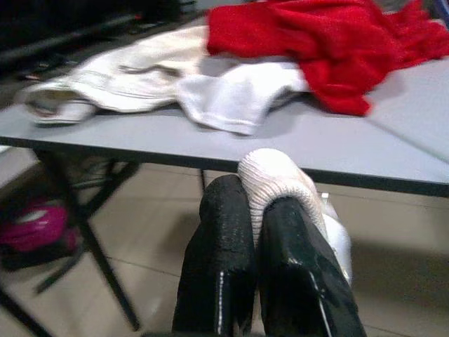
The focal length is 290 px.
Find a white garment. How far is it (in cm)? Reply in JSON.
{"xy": [233, 100], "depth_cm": 33.0}
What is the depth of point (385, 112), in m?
0.326
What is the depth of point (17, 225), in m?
0.935
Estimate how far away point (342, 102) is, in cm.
32.8
